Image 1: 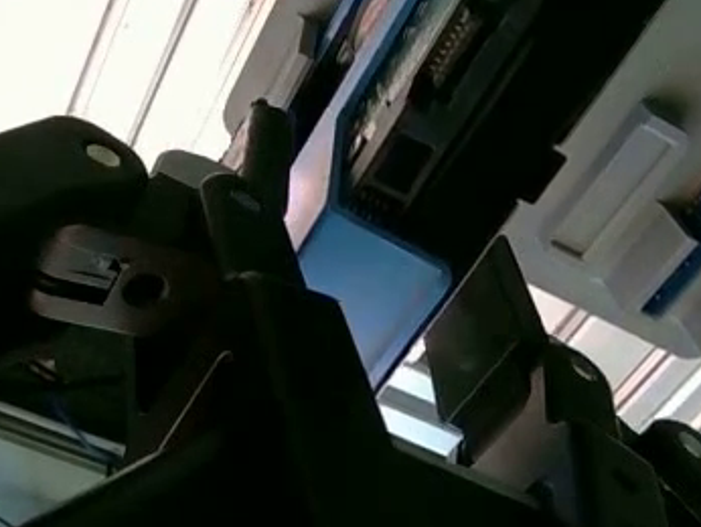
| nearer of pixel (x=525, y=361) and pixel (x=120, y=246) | Pixel (x=120, y=246) |
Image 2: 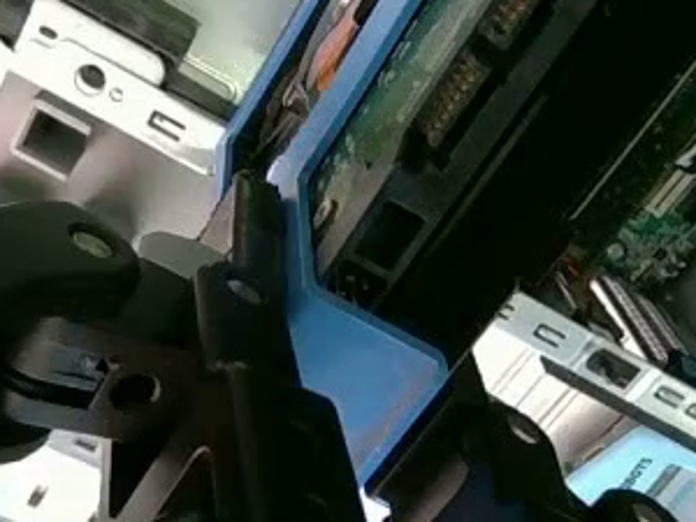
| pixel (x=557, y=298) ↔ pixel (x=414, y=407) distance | 20.9 centimeters |
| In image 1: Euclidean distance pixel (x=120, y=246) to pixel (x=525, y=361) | 6.2 centimeters |
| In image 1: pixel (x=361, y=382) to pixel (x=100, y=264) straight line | 3.7 centimeters |
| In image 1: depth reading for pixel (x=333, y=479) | 7.1 centimeters |
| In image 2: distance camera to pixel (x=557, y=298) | 33.6 centimeters |
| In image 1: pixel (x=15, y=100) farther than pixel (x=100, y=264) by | 16.7 centimeters |
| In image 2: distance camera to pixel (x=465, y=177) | 13.2 centimeters |
